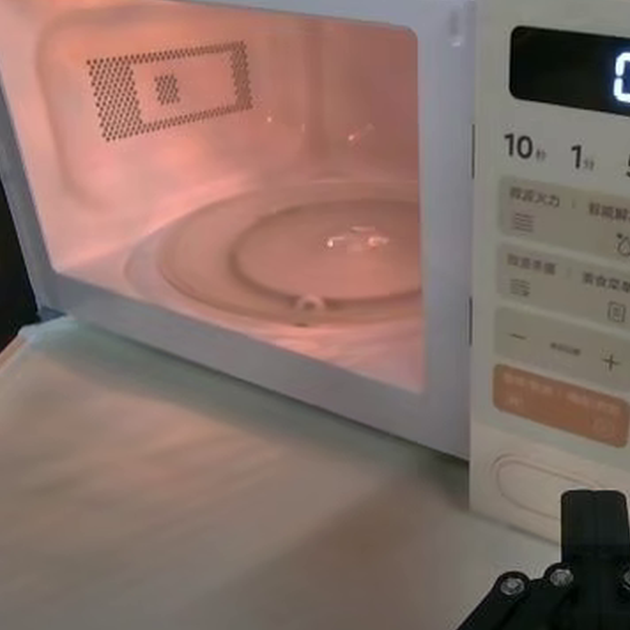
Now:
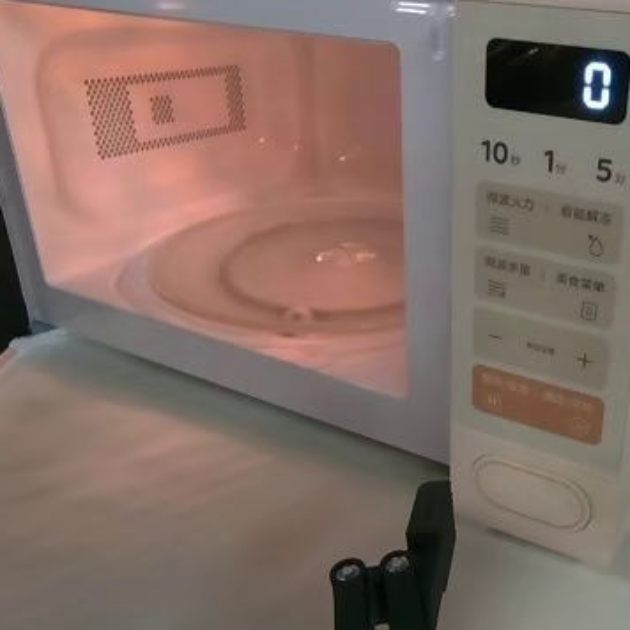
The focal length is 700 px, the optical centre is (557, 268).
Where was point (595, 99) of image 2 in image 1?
[626, 92]
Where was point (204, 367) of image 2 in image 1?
[215, 357]
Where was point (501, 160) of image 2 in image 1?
[526, 154]
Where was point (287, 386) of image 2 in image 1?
[301, 378]
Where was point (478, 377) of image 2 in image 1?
[500, 377]
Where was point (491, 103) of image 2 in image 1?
[515, 94]
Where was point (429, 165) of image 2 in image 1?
[448, 158]
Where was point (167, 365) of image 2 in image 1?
[177, 354]
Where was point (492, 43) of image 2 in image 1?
[517, 31]
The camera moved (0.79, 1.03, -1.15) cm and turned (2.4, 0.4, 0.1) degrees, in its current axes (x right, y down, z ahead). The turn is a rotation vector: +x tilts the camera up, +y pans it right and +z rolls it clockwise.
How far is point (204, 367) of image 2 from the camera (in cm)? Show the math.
In image 1: (215, 357)
Lens distortion: small
Corrected for the turn = (215, 357) rotated by (-2.4, -0.4, -0.1) degrees = (207, 388)
Disparity in y = 388 - 367 = 21 px
Pixels from centre = 388 - 268 = 120 px
Depth = (focal length · move down - pixels from centre · move ahead) / disparity = (700 · 1.03 - 120 · (-1.15)) / 21 = (721 - (-138)) / 21 = 859 / 21 = 40.9 cm
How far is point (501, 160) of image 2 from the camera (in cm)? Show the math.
In image 1: (526, 154)
Lens distortion: small
Corrected for the turn = (526, 154) rotated by (-2.4, -0.4, -0.1) degrees = (521, 184)
Disparity in y = 184 - 160 = 24 px
Pixels from centre = 184 - 268 = -84 px
Depth = (focal length · move down - pixels from centre · move ahead) / disparity = (700 · 1.03 - (-84) · (-1.15)) / 24 = (721 - 96.6) / 24 = 624.4 / 24 = 26.0 cm
